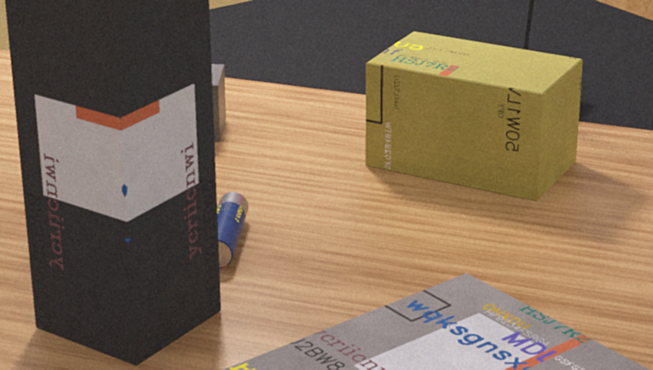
**What's the depth of the box @ x=473, y=114 in this frame? Answer in a sentence.**
From the lens, the box @ x=473, y=114 is about 37.7 in away.

**What's the depth of the battery @ x=230, y=224 in this frame? Answer in a sentence.**
From the lens, the battery @ x=230, y=224 is about 35.2 in away.

**What's the depth of pixel x=297, y=351 in this frame? Answer in a sentence.**
From the lens, pixel x=297, y=351 is about 29.7 in away.

